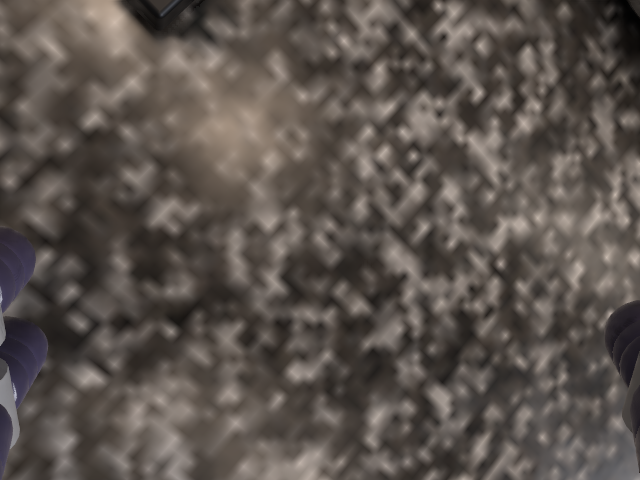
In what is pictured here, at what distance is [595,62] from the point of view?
217 mm

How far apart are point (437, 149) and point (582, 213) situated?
0.071 m

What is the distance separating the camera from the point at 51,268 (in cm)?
15.9

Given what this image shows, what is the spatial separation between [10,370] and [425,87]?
15.5cm

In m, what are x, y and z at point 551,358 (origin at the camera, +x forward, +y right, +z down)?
(0.217, 0.093, 0.048)

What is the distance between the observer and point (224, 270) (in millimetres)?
175

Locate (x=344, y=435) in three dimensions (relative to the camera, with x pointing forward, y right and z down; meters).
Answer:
(0.190, 0.009, 0.069)

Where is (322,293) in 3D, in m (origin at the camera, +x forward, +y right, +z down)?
(0.185, 0.001, 0.018)

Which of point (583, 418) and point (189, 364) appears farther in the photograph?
point (583, 418)

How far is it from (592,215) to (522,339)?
0.059 m

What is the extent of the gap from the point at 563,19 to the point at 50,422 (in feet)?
0.758

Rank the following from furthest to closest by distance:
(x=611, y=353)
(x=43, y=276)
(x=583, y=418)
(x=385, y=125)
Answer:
(x=583, y=418) > (x=385, y=125) > (x=43, y=276) > (x=611, y=353)

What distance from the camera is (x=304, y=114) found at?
18.1 centimetres

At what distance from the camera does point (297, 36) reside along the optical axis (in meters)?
0.179

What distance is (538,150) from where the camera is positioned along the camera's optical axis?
0.210 m

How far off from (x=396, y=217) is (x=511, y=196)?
49 millimetres

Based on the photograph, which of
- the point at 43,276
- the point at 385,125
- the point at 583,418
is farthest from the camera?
the point at 583,418

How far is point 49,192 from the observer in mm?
158

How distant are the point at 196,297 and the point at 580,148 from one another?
6.32 inches

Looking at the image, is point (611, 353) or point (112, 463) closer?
point (611, 353)

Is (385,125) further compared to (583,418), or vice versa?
(583,418)

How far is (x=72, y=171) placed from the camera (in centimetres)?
16.0

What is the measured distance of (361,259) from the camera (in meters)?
0.189
